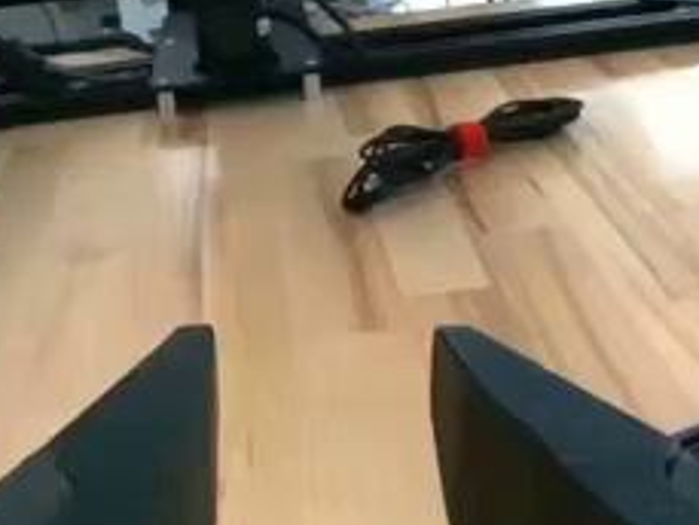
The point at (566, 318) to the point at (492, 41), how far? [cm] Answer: approx. 36.4 centimeters
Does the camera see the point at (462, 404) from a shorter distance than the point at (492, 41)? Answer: yes
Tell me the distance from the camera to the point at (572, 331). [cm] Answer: approx. 43.1 centimeters
